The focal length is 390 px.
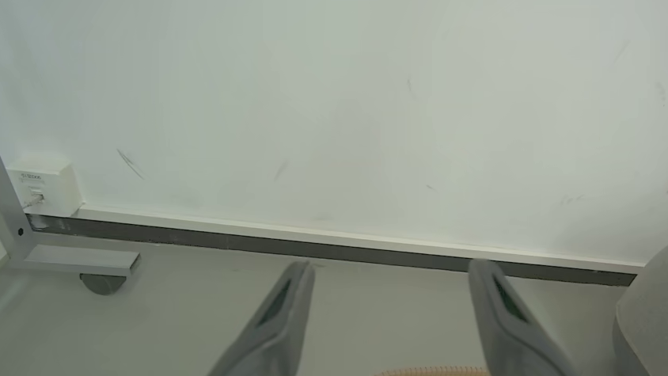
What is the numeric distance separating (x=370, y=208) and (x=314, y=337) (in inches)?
10.51

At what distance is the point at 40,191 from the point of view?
2.372ft

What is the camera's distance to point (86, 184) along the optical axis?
768 millimetres

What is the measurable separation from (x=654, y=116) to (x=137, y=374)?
941 millimetres

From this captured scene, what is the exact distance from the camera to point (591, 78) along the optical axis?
2.001ft

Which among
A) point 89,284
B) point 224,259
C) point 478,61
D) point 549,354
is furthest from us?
point 224,259

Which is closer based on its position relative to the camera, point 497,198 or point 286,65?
point 286,65

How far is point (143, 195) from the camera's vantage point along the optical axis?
2.535ft

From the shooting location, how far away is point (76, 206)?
30.29 inches

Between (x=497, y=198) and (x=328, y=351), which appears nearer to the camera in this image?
(x=328, y=351)

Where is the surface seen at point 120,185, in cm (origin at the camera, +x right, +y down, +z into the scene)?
(-38.9, -0.1, 76.5)

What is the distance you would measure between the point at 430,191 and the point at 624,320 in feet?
1.307

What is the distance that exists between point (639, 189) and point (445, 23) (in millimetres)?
510

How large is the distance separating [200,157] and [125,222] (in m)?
0.210

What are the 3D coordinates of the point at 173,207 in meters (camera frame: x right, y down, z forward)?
(-0.304, 0.041, 0.782)

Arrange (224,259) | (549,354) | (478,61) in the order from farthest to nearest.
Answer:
(224,259) → (478,61) → (549,354)

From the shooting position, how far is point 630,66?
59.5 cm

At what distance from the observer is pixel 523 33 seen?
590 mm

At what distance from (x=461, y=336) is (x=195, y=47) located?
2.135 ft

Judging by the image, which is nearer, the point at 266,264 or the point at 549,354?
the point at 549,354

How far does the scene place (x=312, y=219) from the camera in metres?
0.778

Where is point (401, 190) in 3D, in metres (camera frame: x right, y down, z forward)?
(0.130, 0.005, 0.733)

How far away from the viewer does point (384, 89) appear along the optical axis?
25.49 inches
